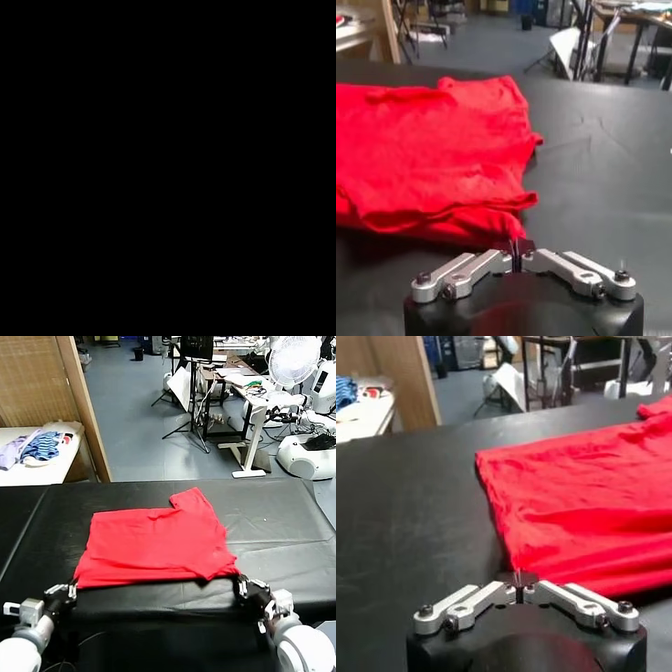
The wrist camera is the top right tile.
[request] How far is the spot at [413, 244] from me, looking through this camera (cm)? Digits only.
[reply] 25.7
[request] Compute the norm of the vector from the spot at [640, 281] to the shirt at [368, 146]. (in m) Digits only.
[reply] 0.314
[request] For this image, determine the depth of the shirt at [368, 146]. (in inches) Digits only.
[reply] 13.9
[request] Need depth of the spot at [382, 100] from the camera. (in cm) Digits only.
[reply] 44.8
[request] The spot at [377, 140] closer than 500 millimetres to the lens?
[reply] yes
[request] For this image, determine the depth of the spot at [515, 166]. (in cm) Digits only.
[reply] 33.6
